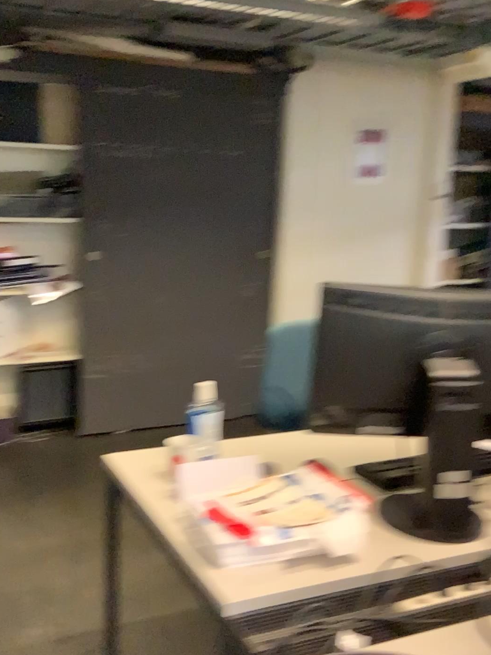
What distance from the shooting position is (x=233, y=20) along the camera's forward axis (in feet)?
9.54

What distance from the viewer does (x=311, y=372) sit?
174 centimetres

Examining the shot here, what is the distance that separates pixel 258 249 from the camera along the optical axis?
4669 mm

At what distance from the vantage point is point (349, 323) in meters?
1.69

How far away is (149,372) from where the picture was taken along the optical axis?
447cm

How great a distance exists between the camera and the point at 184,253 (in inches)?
175

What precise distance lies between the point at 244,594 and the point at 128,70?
133 inches

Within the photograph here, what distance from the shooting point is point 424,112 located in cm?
498

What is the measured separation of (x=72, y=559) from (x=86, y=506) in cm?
51

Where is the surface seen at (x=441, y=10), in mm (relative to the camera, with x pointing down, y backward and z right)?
(-1188, -2820, 734)

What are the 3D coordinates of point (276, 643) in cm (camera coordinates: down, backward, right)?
(55, -132, 5)

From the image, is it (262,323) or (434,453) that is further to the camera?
(262,323)

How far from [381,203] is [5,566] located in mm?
3284

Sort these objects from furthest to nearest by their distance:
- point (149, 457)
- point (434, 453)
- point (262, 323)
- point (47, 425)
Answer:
point (262, 323), point (47, 425), point (149, 457), point (434, 453)

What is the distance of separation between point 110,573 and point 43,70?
2933 mm

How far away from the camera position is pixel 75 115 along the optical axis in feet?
13.4

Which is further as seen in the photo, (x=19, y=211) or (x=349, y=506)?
(x=19, y=211)

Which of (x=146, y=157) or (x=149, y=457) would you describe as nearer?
(x=149, y=457)

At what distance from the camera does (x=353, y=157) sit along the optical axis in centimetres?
480

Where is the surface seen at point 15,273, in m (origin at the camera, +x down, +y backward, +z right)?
(-0.30, -4.16, -1.29)

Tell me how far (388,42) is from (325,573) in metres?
2.59

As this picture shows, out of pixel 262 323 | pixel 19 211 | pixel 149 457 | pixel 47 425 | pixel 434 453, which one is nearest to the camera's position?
pixel 434 453

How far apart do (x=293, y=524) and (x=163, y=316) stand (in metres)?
2.98
